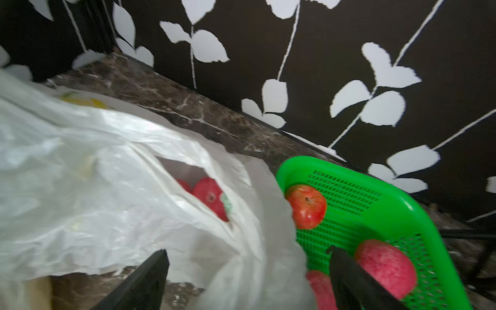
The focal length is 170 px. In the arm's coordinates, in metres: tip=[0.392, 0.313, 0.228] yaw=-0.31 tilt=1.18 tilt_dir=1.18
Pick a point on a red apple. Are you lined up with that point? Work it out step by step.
Red apple: pixel (305, 198)
Spot straight below the gripper: (220, 295)
Error right in the image ≈ 0.126 m
Error up in the image ≈ 0.124 m
Image right, in the arm's axes = (cos(yaw), sin(yaw)) = (cos(-0.31), sin(-0.31)) = (0.952, -0.305)
Image up, in the arm's axes = (-sin(yaw), cos(yaw)) = (0.305, 0.952)
Move = error right × image right + error up × image up = 0.126 × (0.952, -0.305) + 0.124 × (0.305, 0.952) = (0.158, 0.080) m
Target = tip + move = (0.392, 0.313) + (0.158, 0.080) = (0.550, 0.393) m
Distance to move = √(0.158² + 0.080²) = 0.177 m
Lined up (within 0.02 m)? 0.177 ≥ 0.02, so no
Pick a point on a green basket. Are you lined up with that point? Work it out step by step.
Green basket: pixel (371, 210)
Spot straight below the gripper: (220, 295)
Error right in the image ≈ 0.271 m
Error up in the image ≈ 0.127 m
Image right, in the arm's axes = (cos(yaw), sin(yaw)) = (cos(-0.31), sin(-0.31)) = (0.952, -0.305)
Image up, in the arm's axes = (-sin(yaw), cos(yaw)) = (0.305, 0.952)
Move = error right × image right + error up × image up = 0.271 × (0.952, -0.305) + 0.127 × (0.305, 0.952) = (0.297, 0.038) m
Target = tip + move = (0.392, 0.313) + (0.297, 0.038) = (0.689, 0.351) m
Distance to move = √(0.297² + 0.038²) = 0.299 m
Lined up (within 0.02 m)? 0.299 ≥ 0.02, so no
